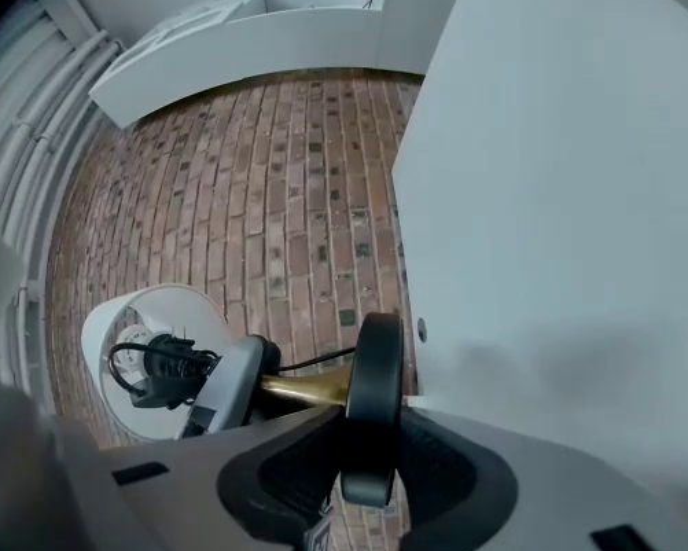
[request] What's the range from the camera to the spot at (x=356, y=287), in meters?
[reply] 0.550 meters
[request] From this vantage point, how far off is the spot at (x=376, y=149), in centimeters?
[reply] 64.9 centimeters
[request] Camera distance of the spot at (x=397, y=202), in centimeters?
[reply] 59.7 centimeters
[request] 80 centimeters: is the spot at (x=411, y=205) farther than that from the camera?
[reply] no
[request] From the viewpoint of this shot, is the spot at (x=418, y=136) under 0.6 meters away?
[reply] yes
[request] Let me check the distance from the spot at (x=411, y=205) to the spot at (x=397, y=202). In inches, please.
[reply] 4.6 inches
